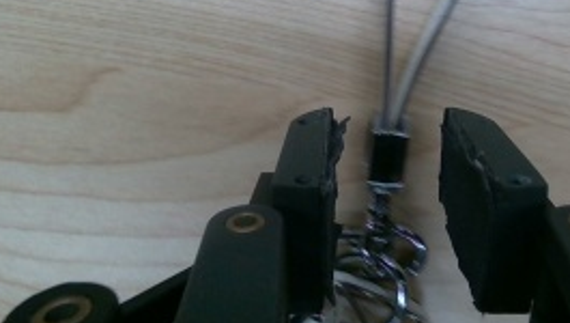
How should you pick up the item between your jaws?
I should close my jaws gently on the dark clasp so the cord and metal links don't snag.
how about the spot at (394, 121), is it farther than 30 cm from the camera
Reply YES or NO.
NO
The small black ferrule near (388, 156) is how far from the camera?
10.9 cm
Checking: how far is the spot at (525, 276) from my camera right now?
7.4 cm
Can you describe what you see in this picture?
My two black gripper jaws are open on either side of a grey cord with a dark shiny clasp and metal links, above a pale wooden surface.
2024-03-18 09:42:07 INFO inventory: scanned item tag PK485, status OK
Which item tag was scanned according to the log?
PK485
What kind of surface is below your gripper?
It is a light-coloured surface with a wood grain.
